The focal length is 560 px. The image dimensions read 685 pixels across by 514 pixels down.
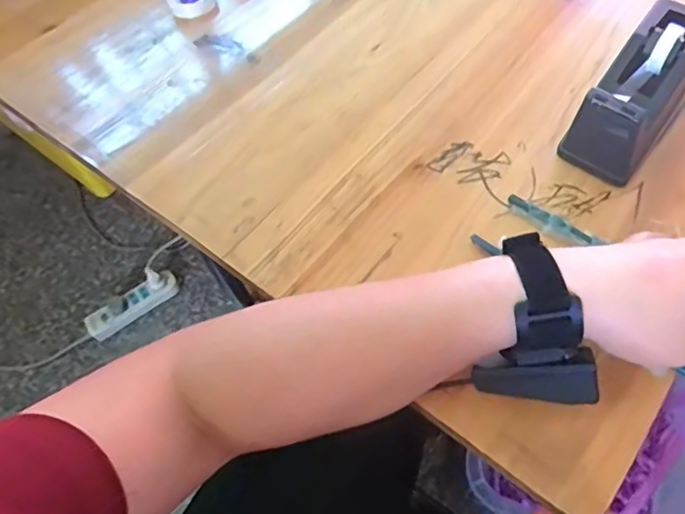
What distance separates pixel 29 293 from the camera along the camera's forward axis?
135.3 cm

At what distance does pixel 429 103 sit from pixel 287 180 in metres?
0.143

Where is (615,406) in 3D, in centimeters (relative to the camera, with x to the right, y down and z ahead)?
(16.9, 9.2, 33.0)

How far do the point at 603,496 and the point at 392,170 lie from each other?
27.1cm

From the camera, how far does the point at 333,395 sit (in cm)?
32.5

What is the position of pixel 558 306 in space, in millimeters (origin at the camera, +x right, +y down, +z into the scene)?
(111, 25, 275)

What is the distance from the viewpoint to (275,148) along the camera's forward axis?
0.480 metres

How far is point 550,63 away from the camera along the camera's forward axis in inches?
19.20

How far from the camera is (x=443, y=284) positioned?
1.003ft

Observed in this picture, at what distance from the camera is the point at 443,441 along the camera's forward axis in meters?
1.013

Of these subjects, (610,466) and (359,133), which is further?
(359,133)

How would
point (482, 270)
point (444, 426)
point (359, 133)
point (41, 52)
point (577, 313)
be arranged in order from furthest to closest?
point (41, 52), point (359, 133), point (444, 426), point (482, 270), point (577, 313)

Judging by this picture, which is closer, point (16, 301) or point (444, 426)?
point (444, 426)

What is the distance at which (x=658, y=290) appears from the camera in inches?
10.86

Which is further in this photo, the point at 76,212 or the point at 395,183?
the point at 76,212

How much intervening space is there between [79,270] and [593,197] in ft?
4.033

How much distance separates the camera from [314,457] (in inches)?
21.72

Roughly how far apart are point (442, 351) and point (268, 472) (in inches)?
11.96

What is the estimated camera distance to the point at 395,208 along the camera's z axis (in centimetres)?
42.8

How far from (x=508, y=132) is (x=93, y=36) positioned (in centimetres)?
43.8

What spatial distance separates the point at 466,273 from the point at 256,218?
0.196 m

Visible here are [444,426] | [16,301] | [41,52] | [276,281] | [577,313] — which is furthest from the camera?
[16,301]

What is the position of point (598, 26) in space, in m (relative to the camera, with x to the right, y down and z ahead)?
(0.247, -0.222, 0.500)
